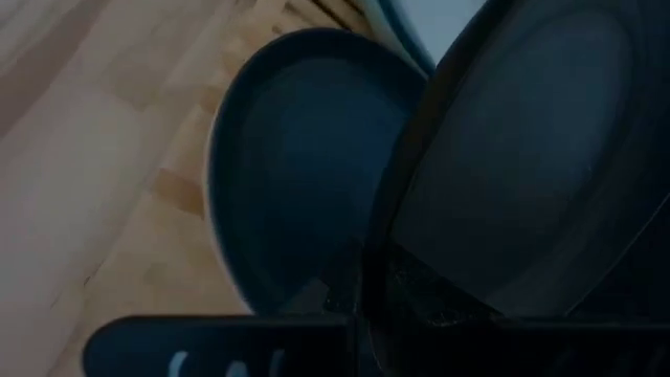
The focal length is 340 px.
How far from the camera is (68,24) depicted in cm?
29.5

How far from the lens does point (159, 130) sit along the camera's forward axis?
0.323 meters

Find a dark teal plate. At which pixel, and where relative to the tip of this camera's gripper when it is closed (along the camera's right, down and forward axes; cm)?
[298,179], offset (-3.1, -2.6, 7.4)

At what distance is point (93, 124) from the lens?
0.290 m

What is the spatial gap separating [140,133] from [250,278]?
234 millimetres

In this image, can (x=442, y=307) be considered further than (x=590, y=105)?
No

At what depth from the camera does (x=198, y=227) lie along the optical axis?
1.066 ft

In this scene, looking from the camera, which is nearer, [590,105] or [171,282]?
[590,105]

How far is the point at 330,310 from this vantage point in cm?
6.0

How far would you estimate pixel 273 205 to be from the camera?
17.2 centimetres

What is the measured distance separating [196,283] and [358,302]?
11.32 inches

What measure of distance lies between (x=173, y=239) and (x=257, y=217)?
185 mm

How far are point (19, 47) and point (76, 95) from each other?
5.0 centimetres

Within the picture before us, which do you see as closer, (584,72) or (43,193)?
(584,72)

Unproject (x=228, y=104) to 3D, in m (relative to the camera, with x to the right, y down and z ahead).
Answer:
(-0.050, -0.040, 0.155)

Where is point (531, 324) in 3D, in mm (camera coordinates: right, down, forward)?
(21, 14, 36)

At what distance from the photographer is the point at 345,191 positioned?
201 millimetres

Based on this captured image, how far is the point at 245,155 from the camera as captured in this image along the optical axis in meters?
0.165
